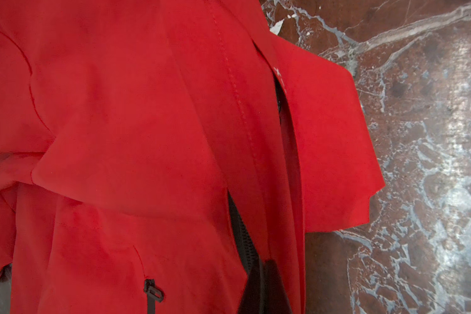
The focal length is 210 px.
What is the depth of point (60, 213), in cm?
22.3
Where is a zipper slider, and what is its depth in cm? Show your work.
Position in the image: (154, 293)
Endpoints: (145, 280), (161, 302)
Apparent size = √((161 − 145)² + (302 − 280)²) = 27 px
True size ≈ 2.4 cm
Depth = focal length × true size ÷ apparent size = 210 × 2.4 ÷ 27 = 18.7 cm
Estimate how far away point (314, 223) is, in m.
0.133
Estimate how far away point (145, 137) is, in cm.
15.7
